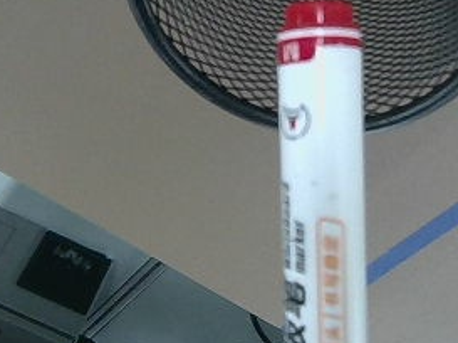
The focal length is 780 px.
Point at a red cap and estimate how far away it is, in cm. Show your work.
Position in the image: (322, 10)
Opposite edges: (285, 14), (352, 13)
Apparent span = √((352 - 285)² + (14 - 13)²) = 67 px
Physical span ≈ 1.0 cm
Distance = focal length · physical span / apparent span = 780 · 1.0 / 67 = 11.6 cm
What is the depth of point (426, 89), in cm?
19.4
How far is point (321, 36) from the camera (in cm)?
11.8
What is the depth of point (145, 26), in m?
0.191
